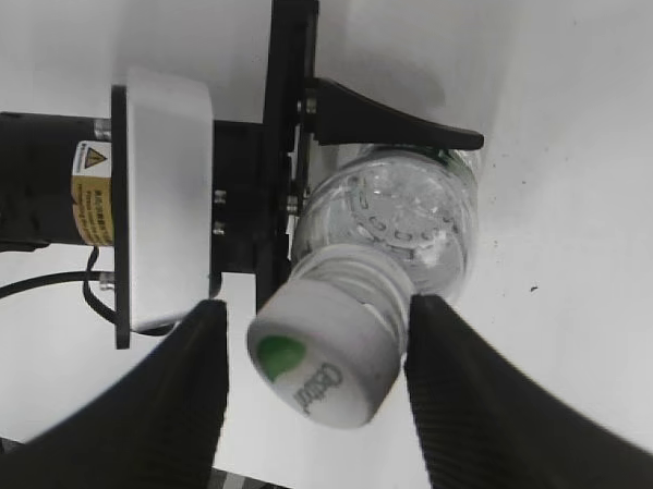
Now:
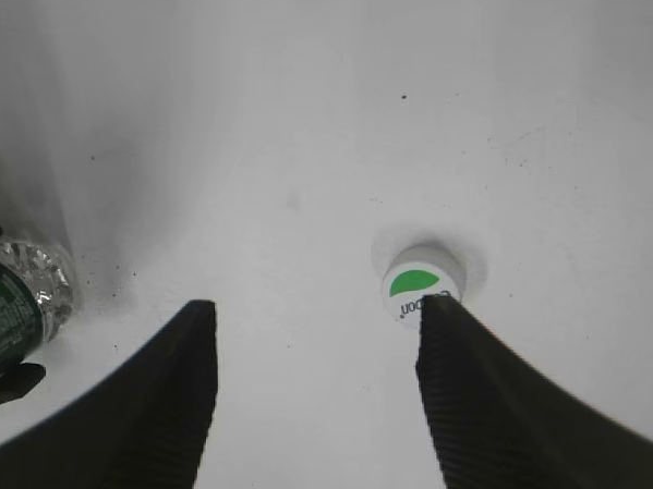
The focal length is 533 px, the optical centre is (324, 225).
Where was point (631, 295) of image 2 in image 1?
out of view
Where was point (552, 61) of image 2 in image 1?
out of view
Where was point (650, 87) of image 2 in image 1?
out of view
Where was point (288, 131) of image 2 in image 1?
out of view
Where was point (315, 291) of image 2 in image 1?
out of view
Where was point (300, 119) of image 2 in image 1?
out of view
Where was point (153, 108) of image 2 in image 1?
out of view
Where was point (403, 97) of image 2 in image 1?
out of view
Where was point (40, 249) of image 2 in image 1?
[470, 166]
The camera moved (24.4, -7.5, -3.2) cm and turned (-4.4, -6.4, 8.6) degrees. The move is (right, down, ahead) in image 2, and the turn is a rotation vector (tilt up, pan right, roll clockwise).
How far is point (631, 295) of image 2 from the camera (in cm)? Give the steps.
In image 1: out of view, so can't triangulate
Depth by eye ≈ 18.8 cm
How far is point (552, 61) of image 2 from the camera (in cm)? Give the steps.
In image 1: out of view, so can't triangulate
Depth by eye ≈ 17.0 cm
